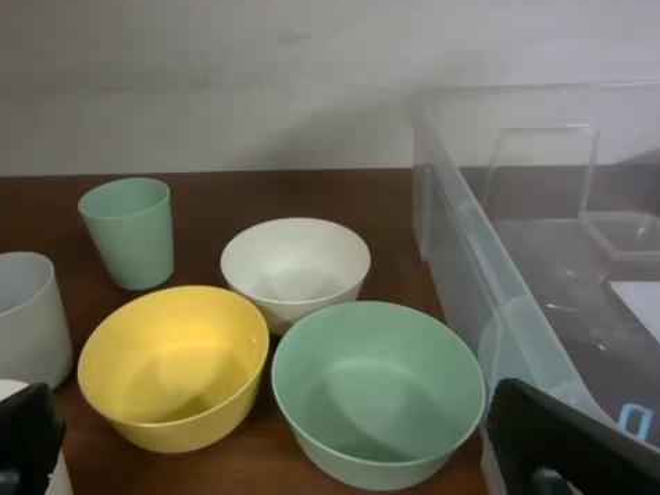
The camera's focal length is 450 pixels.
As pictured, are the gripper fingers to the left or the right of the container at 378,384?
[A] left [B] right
[A] left
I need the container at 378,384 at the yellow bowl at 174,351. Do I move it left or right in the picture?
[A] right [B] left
[B] left
